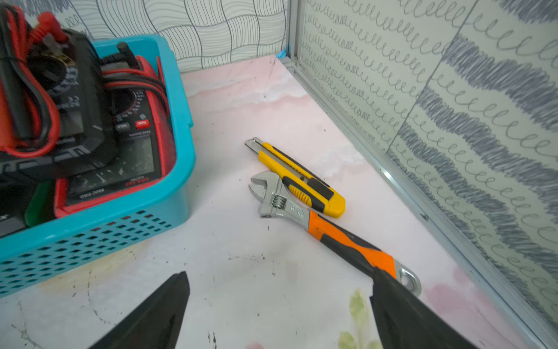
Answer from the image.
How far ahead of the fingertips is the yellow utility knife at 309,188, measured along the gripper's pointing direction? Measure in centimeters. No need to be exact. Leave out the unit.
Answer: 14
Is the target, the yellow utility knife at 309,188, left or right of where the fingers are?
Answer: right
